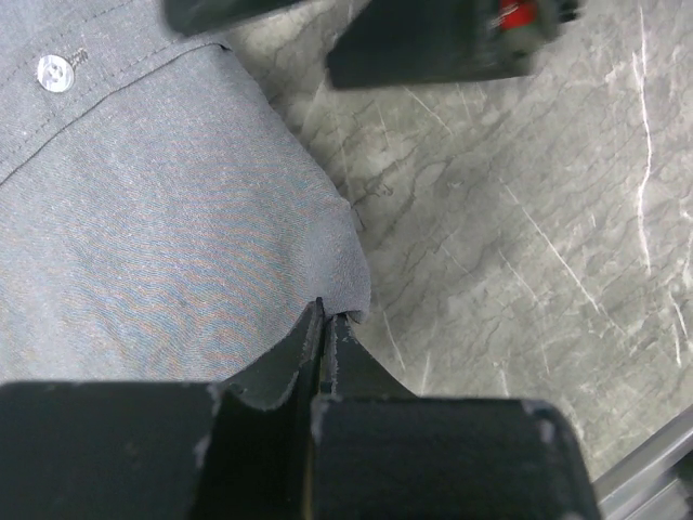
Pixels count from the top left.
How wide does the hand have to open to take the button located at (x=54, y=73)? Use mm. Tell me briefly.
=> 15 mm or so.
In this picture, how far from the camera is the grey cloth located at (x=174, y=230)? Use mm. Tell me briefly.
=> It's about 175 mm away.
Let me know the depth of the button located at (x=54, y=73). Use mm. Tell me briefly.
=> 170 mm from the camera.
